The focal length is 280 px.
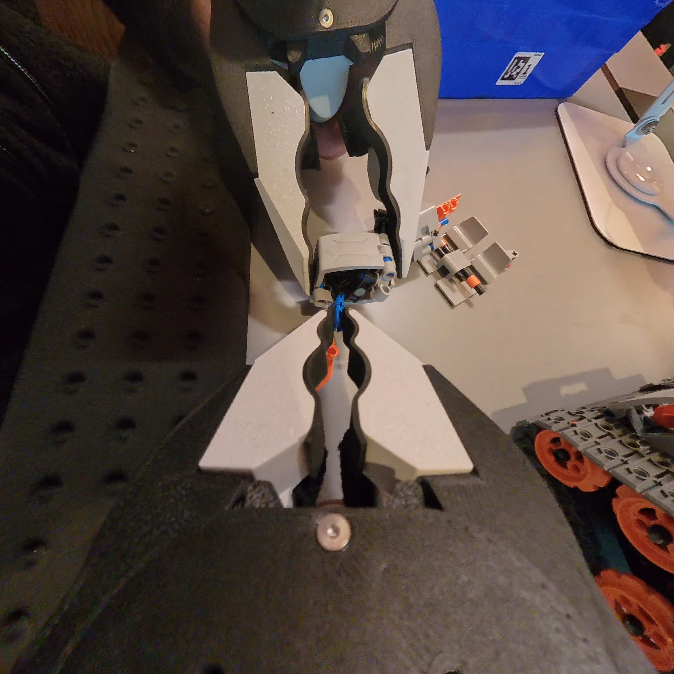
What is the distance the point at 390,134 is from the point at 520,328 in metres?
0.173

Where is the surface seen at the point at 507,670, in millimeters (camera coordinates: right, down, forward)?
(22, 43, 36)

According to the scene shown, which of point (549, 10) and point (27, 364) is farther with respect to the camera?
point (549, 10)

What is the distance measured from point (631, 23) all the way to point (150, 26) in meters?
0.460

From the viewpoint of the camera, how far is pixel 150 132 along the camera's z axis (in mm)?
185

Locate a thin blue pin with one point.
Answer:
(338, 310)

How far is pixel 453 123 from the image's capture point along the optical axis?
0.299 metres

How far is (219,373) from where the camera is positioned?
146mm

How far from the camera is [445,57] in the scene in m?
0.265

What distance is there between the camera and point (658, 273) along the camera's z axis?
0.935 feet

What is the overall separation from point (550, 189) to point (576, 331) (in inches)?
6.45

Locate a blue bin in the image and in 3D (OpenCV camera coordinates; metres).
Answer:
(547, 44), at (0.212, -0.296, 0.286)

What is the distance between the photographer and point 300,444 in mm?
68

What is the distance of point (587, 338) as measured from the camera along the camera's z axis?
0.769 ft

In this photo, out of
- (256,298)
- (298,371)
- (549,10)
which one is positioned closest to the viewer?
(298,371)

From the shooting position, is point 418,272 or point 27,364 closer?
point 27,364

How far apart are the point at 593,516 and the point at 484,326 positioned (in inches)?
5.31

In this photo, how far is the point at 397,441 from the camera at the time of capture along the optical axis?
0.069 metres

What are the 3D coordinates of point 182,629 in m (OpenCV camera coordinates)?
(-0.021, 0.041, 0.039)
